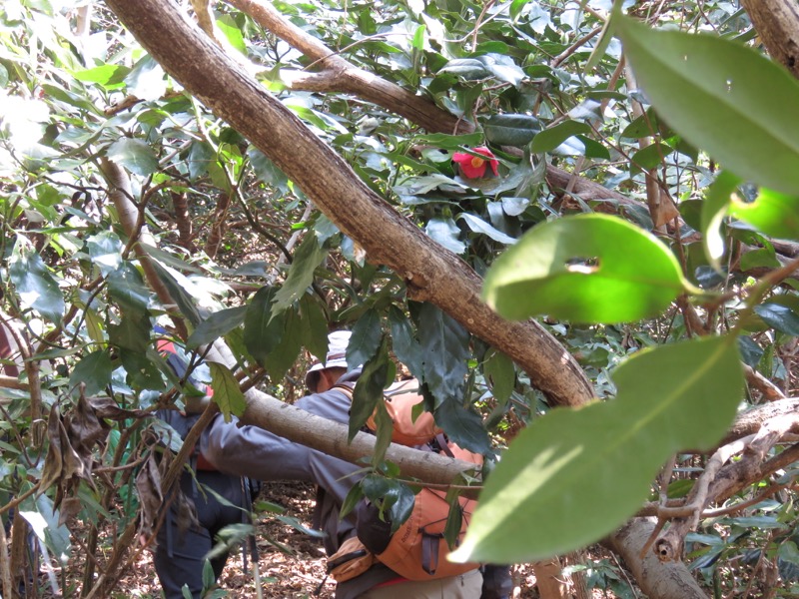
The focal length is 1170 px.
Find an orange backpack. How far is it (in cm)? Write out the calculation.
Location: (428, 505)
Edges: (408, 579), (416, 381)
Span in pixels = sqrt((416 - 408)^2 + (579 - 381)^2) = 198 px
True span: about 48.0 cm
Distance = focal length * true span / span in pixels = 1170 * 48.0 / 198 = 283.6 cm
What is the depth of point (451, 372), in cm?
182.5
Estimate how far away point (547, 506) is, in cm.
93.1
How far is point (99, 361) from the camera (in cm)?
201.6
